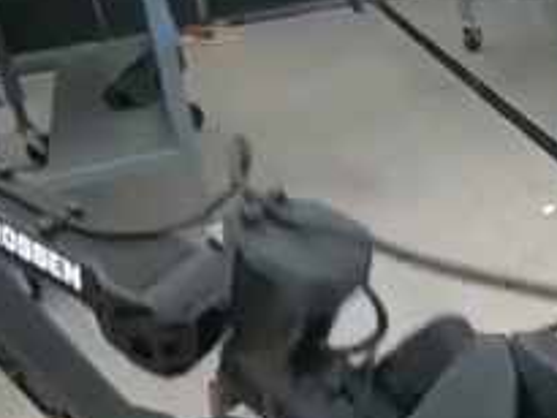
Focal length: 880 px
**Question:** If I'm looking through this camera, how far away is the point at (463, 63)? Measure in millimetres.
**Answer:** 4027

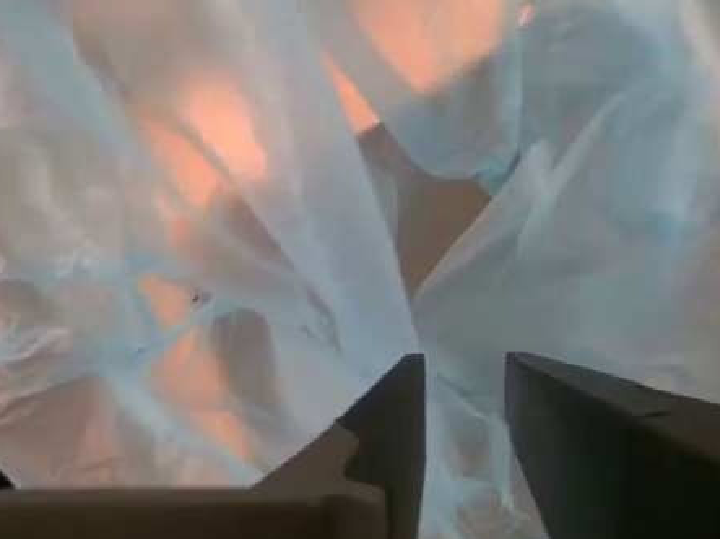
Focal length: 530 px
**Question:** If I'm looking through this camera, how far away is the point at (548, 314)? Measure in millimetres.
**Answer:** 156

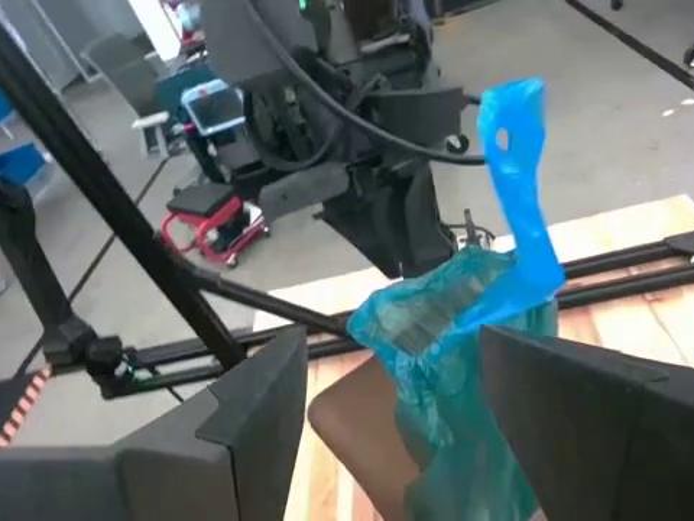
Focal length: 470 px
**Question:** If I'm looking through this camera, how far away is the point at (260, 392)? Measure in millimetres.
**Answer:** 74

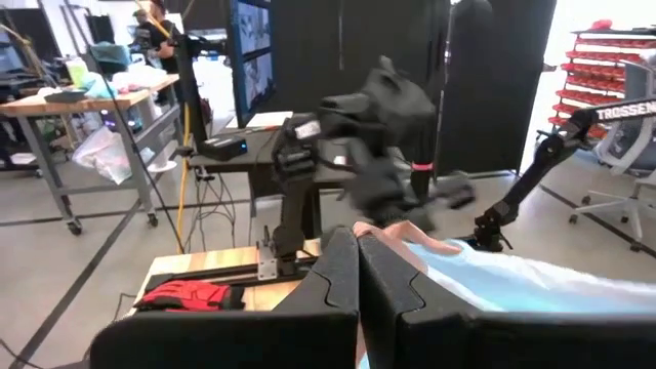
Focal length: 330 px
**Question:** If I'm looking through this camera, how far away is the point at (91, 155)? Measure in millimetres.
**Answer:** 2565

